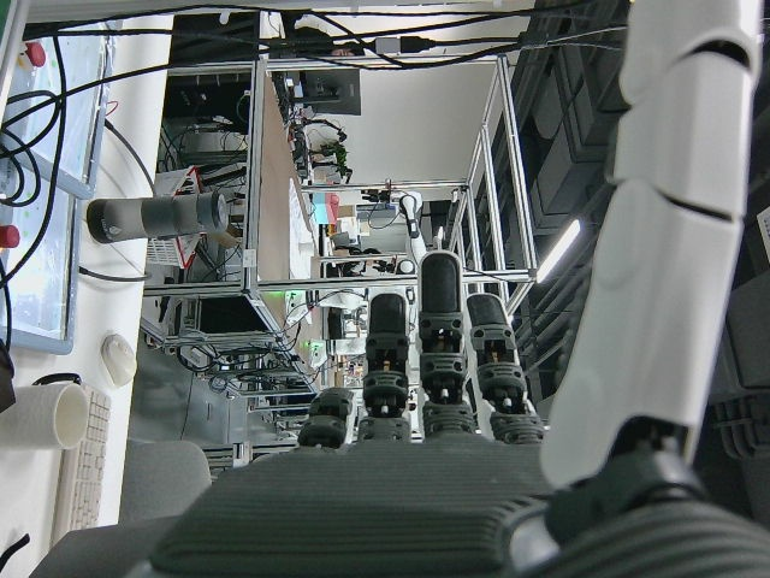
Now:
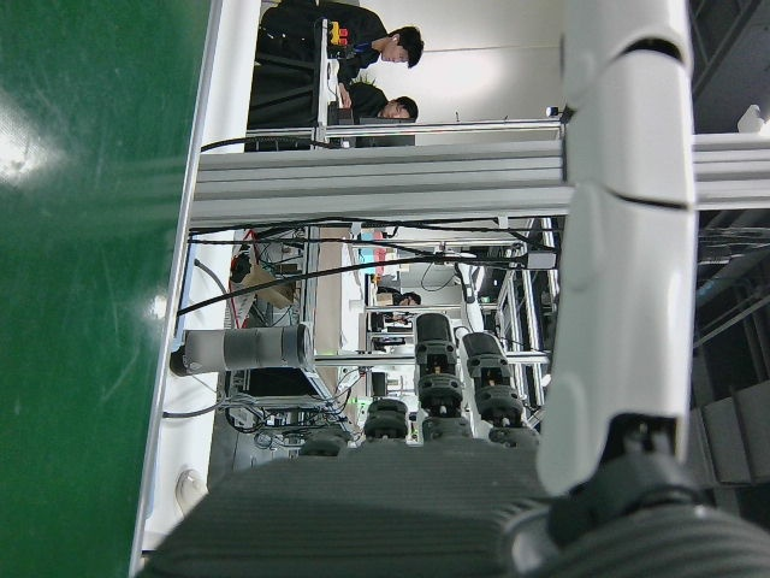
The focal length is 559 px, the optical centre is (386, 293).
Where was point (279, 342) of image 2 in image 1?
[195, 208]
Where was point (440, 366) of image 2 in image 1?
moved
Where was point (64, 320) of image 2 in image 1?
out of view
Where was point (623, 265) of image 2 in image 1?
moved
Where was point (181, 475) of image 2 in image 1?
[106, 338]
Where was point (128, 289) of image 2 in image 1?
out of view
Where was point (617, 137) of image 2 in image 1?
moved
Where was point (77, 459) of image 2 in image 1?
out of view
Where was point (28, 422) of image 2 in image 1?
out of view
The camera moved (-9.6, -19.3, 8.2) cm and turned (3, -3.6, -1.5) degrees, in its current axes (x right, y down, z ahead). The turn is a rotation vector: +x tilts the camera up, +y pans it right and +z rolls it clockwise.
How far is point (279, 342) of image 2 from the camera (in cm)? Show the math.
Same point in image 1: (195, 208)
Lens distortion: small
With the camera's turn undone = (195, 208) rotated by (-3, 3.6, 1.5) degrees = (236, 235)
Parallax in y = 235 - 342 = -107 px
Pixels from centre = 235 - 293 = -58 px
Depth = (focal length * move down - pixels from centre * move ahead) / parallax = (559 * (-19.3) - (-58) * 8.2) / (-107) = (-10788.7 - (-475.6)) / (-107) = -10313.1 / (-107) = 96.4 cm
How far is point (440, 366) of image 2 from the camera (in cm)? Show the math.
Same point in image 1: it moved, so can't triangulate
Depth by eye ~ 25.3 cm
